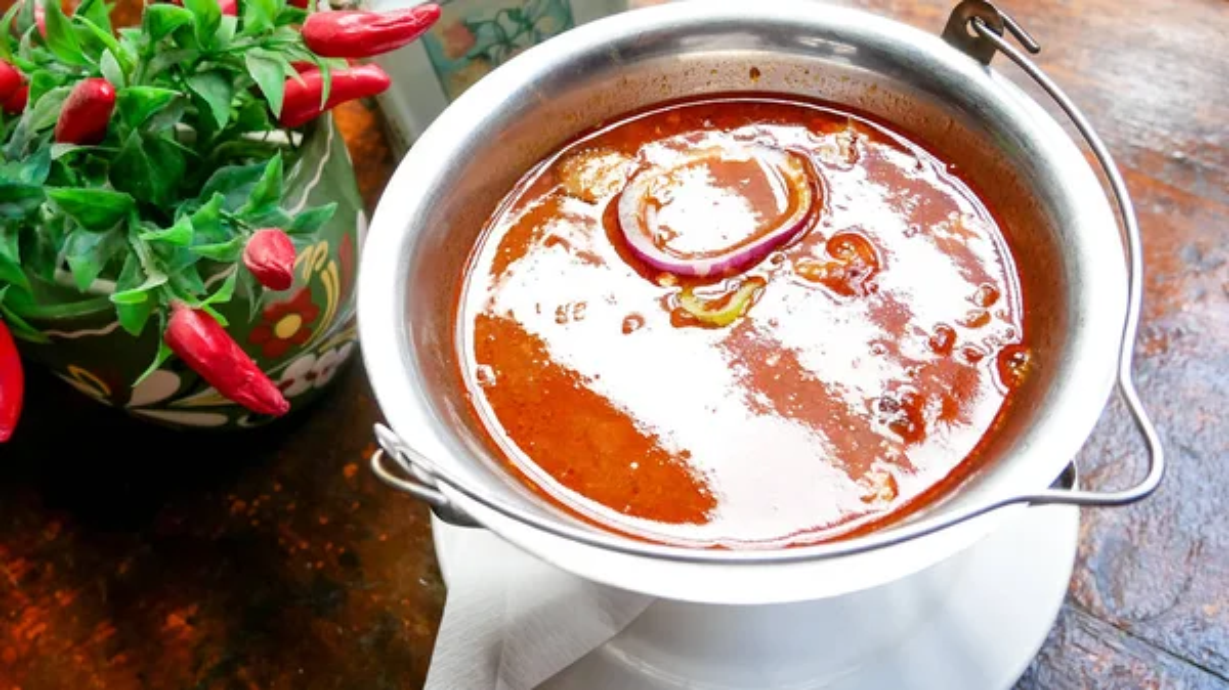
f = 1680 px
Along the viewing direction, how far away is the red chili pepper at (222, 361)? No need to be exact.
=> 42 centimeters
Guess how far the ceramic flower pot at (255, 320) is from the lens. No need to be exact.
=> 46 centimeters
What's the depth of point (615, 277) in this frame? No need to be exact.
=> 47 centimeters
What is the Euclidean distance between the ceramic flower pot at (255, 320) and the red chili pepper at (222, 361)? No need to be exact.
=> 5 centimeters
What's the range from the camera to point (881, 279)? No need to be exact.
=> 46 centimeters
